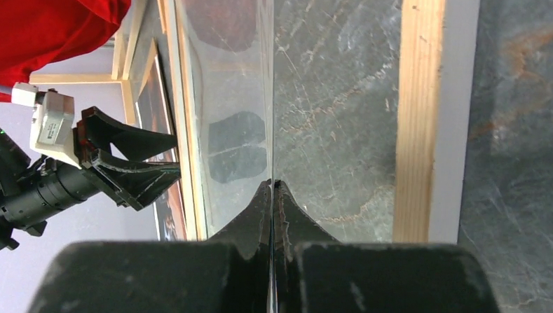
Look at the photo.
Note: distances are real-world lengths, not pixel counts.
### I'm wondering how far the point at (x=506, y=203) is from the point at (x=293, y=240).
The Euclidean distance from the point at (x=293, y=240) to the point at (x=506, y=203) measures 7.7 cm.

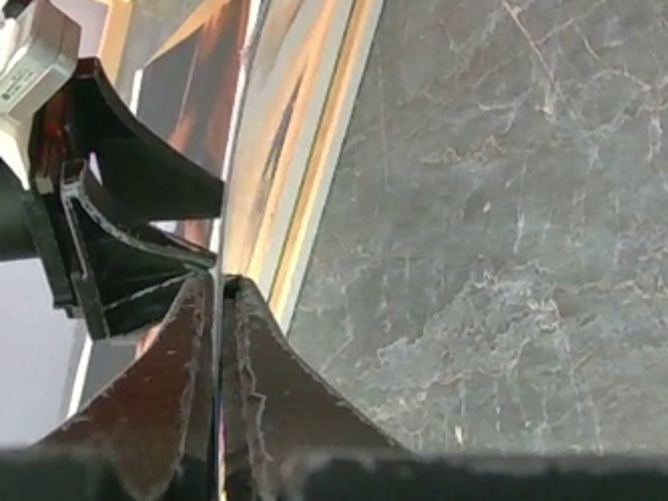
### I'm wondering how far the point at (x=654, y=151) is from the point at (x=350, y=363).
The Euclidean distance from the point at (x=350, y=363) to the point at (x=654, y=151) measures 15.9 cm.

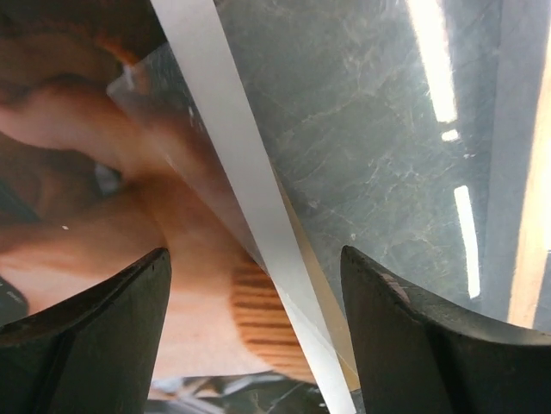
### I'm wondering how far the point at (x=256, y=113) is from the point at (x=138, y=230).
The Euclidean distance from the point at (x=138, y=230) to the point at (x=256, y=113) measures 6.4 cm.

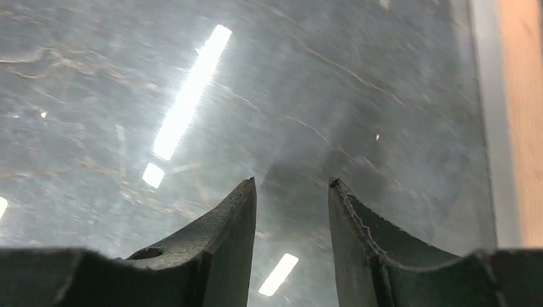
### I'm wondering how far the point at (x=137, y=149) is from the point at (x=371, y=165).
The Euclidean distance from the point at (x=371, y=165) to the point at (x=137, y=149) measures 11.0 cm.

